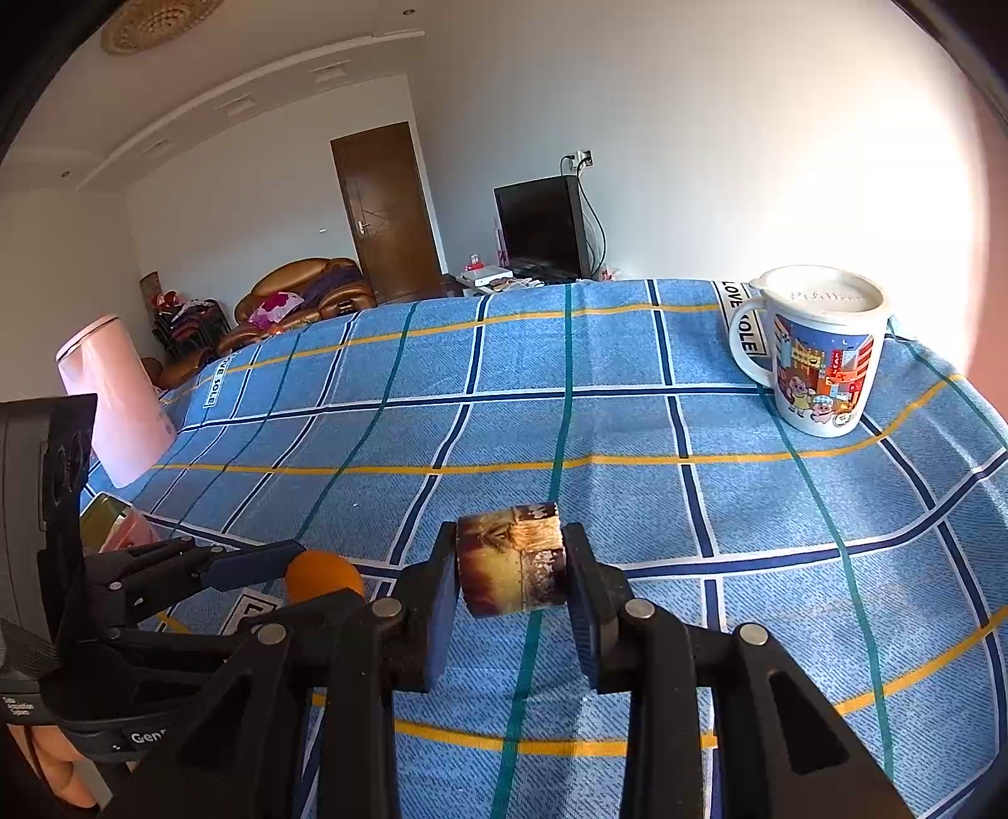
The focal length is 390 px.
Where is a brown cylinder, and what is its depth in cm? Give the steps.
Position in the image: (510, 555)
Edge pixels: (458, 568), (564, 552)
Size in pixels = sqrt((564 - 458)^2 + (568 - 552)^2) = 107 px
Actual size: about 3.0 cm
Distance from the camera = focal length * actual size / size in pixels = 390 * 3.0 / 107 = 10.9 cm
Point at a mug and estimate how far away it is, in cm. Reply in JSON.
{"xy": [819, 352], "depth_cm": 16.9}
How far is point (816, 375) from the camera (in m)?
0.180
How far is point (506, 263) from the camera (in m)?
2.169
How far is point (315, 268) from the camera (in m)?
3.194
